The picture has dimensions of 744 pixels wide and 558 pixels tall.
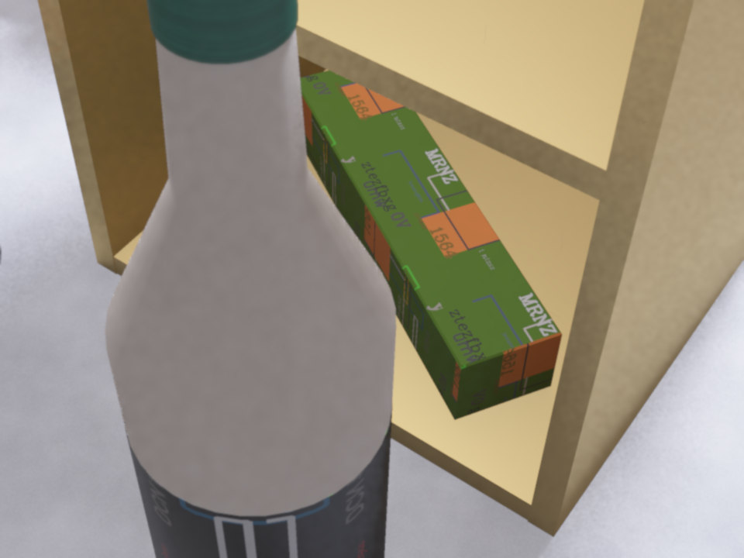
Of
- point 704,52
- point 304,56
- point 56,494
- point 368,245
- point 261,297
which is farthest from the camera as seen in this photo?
point 368,245

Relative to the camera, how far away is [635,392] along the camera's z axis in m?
0.502

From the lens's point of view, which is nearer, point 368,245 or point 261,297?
point 261,297

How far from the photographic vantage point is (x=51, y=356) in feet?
1.802

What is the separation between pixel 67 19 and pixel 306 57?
12.2 cm

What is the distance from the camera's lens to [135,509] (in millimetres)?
501

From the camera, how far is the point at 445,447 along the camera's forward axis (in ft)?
1.666

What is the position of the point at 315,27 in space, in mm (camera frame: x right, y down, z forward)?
(-18, -78, 390)

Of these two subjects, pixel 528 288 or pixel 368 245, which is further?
pixel 368 245

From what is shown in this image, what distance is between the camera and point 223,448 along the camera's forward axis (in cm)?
30.6

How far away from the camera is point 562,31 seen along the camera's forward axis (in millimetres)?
391

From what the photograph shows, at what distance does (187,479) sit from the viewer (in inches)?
12.71

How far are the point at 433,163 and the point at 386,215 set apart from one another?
3.9 centimetres

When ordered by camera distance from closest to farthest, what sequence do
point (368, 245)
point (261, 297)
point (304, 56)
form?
1. point (261, 297)
2. point (304, 56)
3. point (368, 245)

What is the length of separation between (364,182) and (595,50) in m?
0.185

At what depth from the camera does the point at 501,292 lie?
51.3 cm

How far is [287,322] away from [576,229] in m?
0.320

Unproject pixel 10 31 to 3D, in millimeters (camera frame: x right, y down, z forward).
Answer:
(-201, -137, 694)

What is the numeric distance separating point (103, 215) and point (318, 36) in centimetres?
19.7

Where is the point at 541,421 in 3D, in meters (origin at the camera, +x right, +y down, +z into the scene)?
(0.070, 0.059, 0.517)

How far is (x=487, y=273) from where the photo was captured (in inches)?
20.45

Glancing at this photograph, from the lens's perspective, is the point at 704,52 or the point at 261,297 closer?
the point at 261,297

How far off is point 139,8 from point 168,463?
0.800 ft
